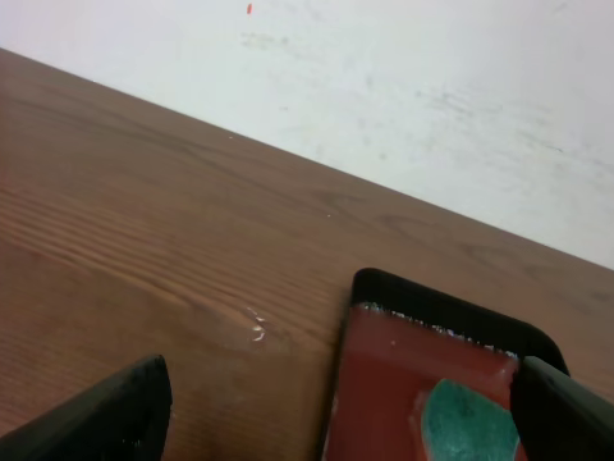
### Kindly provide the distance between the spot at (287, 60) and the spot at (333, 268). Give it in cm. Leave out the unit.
27.2

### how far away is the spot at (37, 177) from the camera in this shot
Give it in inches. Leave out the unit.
15.6

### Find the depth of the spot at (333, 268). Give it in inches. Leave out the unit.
16.1

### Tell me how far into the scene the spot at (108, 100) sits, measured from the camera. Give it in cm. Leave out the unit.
56.7

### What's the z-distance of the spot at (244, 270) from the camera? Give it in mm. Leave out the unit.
370

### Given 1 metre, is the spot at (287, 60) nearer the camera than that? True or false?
True.

